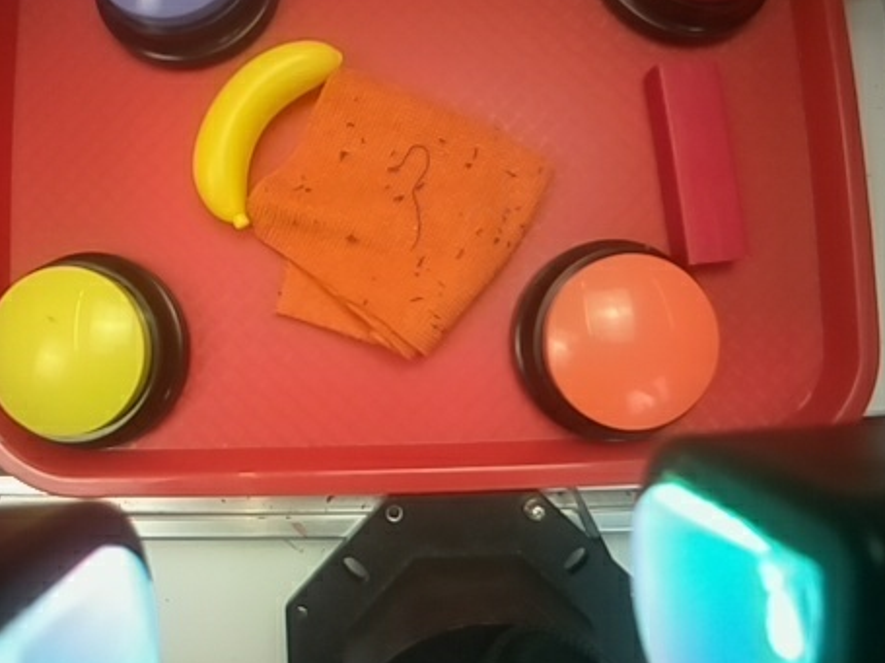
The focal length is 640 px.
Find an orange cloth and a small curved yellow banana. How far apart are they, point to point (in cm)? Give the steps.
Orange cloth: at (403, 214), depth ≈ 27.4 cm
Small curved yellow banana: at (259, 125), depth ≈ 27.7 cm
Gap in the image plane ≈ 7.4 cm
Depth gap = 27.7 - 27.4 = 0.3 cm
Total distance = sqrt(gap in the image plane^2 + depth gap^2) = sqrt(7.4^2 + 0.3^2) = 7.4 cm
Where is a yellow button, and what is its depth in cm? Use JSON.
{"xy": [74, 350], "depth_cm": 25.2}
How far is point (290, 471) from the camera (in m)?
0.276
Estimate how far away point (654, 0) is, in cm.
28.7
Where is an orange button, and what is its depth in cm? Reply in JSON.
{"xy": [629, 343], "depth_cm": 25.8}
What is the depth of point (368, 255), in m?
0.275
